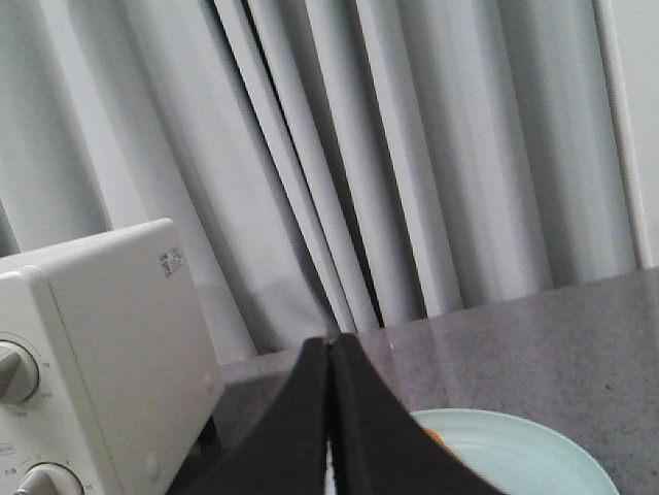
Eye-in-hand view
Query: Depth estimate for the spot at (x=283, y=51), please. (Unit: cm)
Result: I'd estimate 60.1cm.
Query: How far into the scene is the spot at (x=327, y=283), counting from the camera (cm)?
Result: It's roughly 64.1cm from the lens.
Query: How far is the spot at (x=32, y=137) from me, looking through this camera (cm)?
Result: It's roughly 66.0cm from the lens.
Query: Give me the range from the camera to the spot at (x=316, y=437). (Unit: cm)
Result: Around 7.3cm.
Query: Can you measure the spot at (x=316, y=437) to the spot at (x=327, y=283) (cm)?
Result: About 56.8cm, straight-line.
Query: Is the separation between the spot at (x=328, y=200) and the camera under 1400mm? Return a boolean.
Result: true
